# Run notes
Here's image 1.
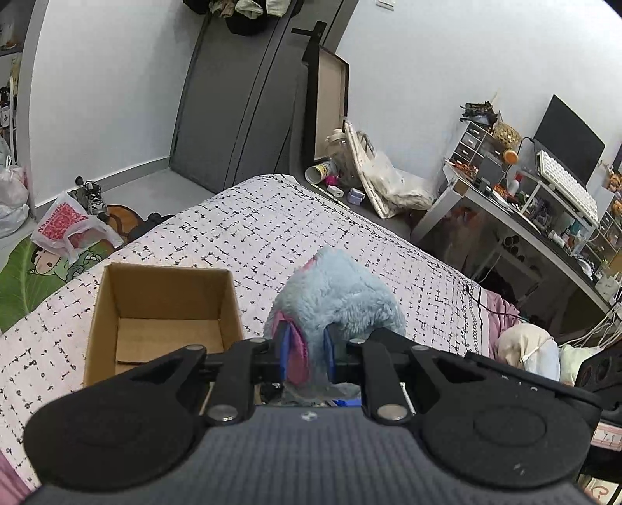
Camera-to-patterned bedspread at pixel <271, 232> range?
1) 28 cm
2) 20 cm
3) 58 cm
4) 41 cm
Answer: 3)
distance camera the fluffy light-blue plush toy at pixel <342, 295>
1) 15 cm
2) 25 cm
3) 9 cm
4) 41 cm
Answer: 1)
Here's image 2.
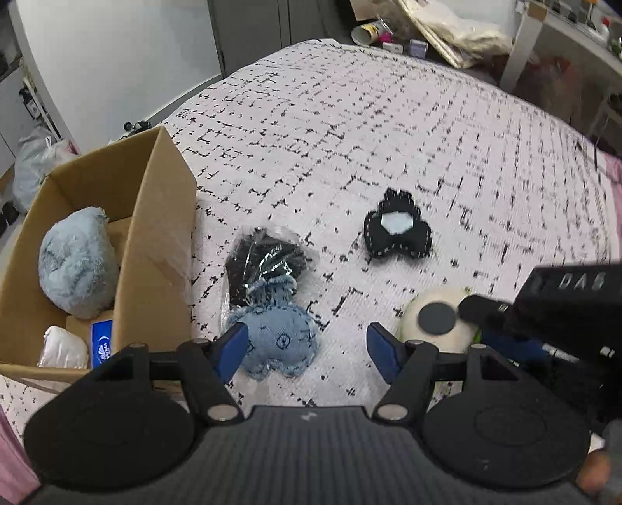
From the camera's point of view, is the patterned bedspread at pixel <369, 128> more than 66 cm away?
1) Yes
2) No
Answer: 2)
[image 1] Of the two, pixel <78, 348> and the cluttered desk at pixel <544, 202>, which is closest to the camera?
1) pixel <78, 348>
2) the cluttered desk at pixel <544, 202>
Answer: 1)
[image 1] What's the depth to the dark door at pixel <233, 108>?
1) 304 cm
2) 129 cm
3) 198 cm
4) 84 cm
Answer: 2)
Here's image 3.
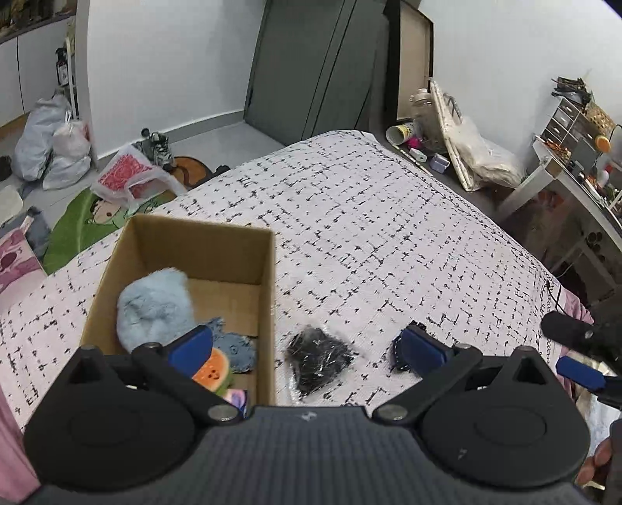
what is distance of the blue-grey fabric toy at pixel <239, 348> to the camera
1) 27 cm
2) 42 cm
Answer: 1)
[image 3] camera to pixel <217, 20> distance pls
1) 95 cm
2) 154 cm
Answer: 1)
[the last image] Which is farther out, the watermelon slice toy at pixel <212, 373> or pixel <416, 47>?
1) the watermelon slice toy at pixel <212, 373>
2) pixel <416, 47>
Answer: 2)
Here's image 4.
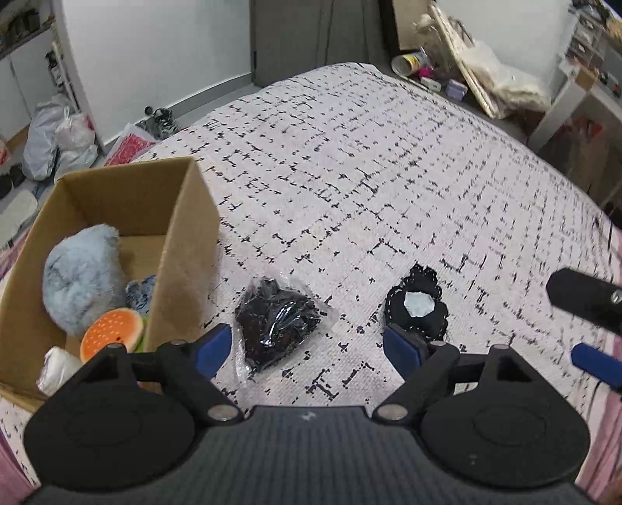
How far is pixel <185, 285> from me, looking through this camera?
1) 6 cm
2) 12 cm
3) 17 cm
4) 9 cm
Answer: 3)
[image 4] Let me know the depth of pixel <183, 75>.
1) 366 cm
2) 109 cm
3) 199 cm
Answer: 2)
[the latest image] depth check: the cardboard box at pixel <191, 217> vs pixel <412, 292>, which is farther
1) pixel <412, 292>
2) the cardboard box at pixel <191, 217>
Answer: 1)
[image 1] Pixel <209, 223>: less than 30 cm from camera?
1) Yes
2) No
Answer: 2)
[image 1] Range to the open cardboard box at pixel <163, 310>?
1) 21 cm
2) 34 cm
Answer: 2)
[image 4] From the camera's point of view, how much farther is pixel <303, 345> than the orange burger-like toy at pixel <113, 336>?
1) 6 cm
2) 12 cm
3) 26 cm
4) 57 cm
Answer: 1)
